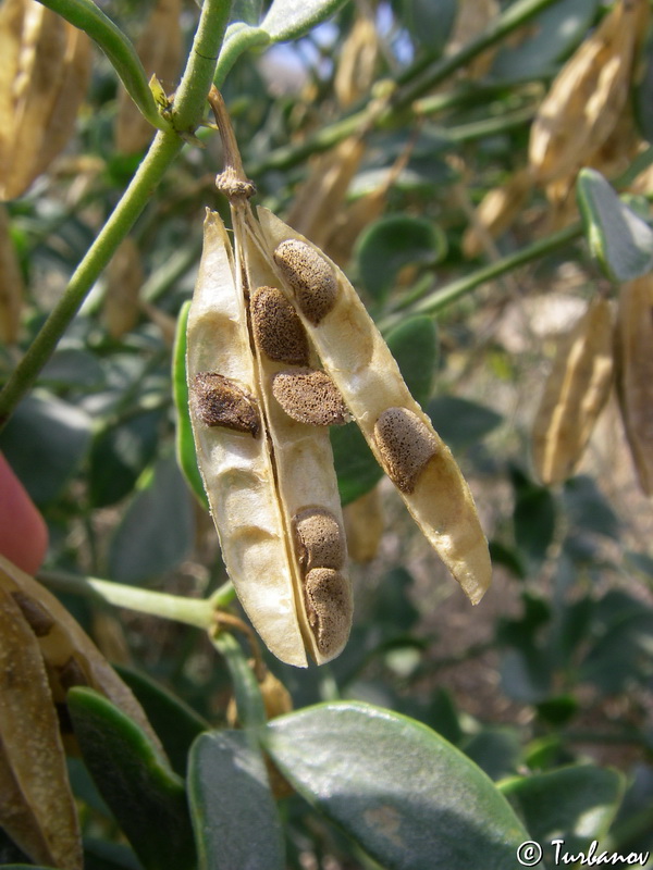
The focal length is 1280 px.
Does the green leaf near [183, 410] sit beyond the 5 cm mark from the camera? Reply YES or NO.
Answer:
YES
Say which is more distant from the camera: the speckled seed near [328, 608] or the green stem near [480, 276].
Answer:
the green stem
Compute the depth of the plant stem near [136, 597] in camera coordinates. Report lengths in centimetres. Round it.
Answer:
10 cm
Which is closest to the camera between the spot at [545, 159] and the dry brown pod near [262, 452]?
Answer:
the dry brown pod near [262, 452]
